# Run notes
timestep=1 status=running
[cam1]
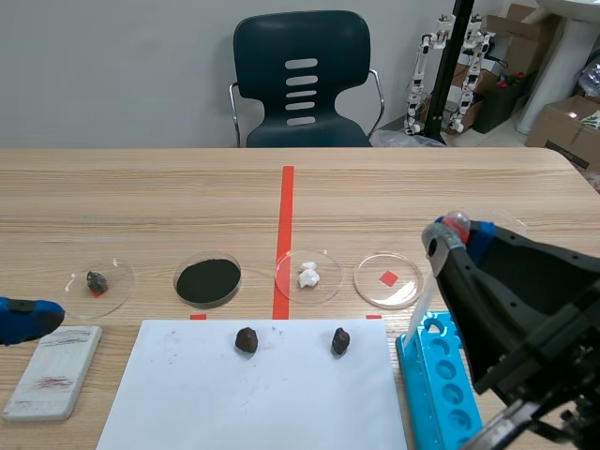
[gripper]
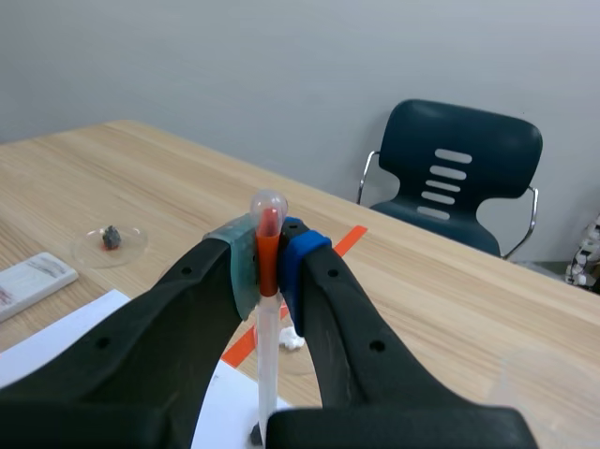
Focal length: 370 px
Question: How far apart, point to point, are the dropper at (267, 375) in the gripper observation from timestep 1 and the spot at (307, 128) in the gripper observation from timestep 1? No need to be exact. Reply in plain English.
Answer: The real-world distance between the dropper at (267, 375) in the gripper observation from timestep 1 and the spot at (307, 128) in the gripper observation from timestep 1 is approximately 1092 millimeters.

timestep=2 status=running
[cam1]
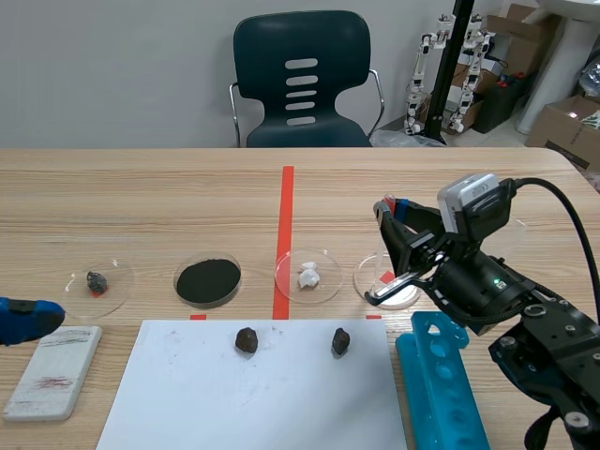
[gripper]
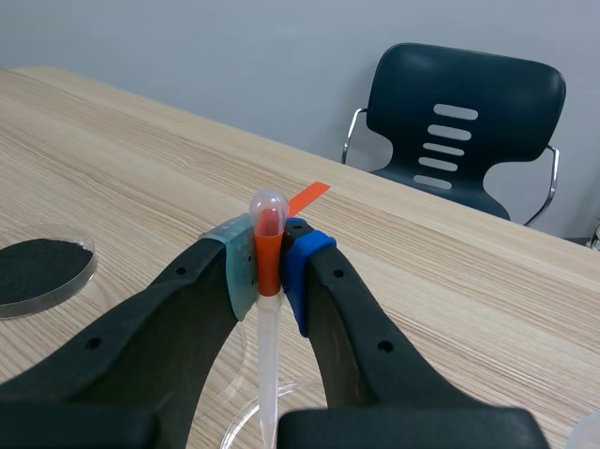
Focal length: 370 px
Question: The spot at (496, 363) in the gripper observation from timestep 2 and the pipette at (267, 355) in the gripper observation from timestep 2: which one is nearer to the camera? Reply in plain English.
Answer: Checking the spot at (496, 363) in the gripper observation from timestep 2 against the pipette at (267, 355) in the gripper observation from timestep 2, the one with less depth is the pipette at (267, 355) in the gripper observation from timestep 2.

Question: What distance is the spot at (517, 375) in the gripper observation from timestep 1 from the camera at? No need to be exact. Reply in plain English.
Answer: From where the picture was taken, the spot at (517, 375) in the gripper observation from timestep 1 is about 289 millimeters away.

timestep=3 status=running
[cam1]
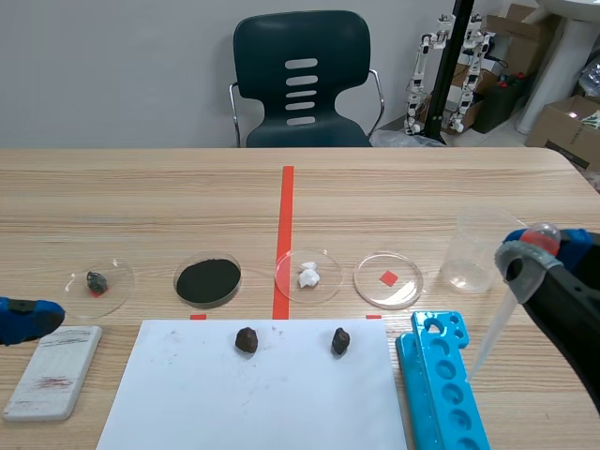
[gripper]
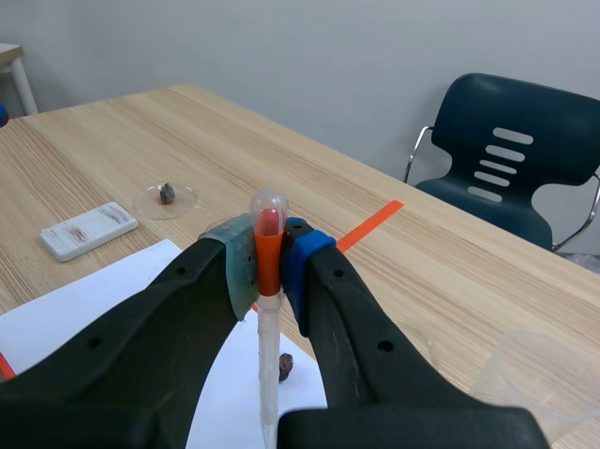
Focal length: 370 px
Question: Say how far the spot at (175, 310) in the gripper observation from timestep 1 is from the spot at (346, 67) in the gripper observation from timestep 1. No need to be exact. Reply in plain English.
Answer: From the spot at (175, 310) in the gripper observation from timestep 1 to the spot at (346, 67) in the gripper observation from timestep 1 it is 1106 millimeters.

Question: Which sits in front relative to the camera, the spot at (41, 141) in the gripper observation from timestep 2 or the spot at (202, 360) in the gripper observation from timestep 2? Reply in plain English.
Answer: Of the spot at (41, 141) in the gripper observation from timestep 2 and the spot at (202, 360) in the gripper observation from timestep 2, the camera is closer to the spot at (202, 360) in the gripper observation from timestep 2.

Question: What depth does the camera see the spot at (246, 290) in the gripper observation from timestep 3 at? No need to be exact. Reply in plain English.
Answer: The estimated depth of the spot at (246, 290) in the gripper observation from timestep 3 from the camera is 109 millimeters.

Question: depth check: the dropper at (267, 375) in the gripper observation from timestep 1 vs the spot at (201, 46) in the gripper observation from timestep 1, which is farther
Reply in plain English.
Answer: Between the dropper at (267, 375) in the gripper observation from timestep 1 and the spot at (201, 46) in the gripper observation from timestep 1, the more distant from the lens is the spot at (201, 46) in the gripper observation from timestep 1.

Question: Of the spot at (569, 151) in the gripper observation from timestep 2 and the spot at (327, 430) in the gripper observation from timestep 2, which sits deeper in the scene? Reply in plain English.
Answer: Ranking the spot at (569, 151) in the gripper observation from timestep 2 and the spot at (327, 430) in the gripper observation from timestep 2 by depth, the farther comes out as the spot at (569, 151) in the gripper observation from timestep 2.

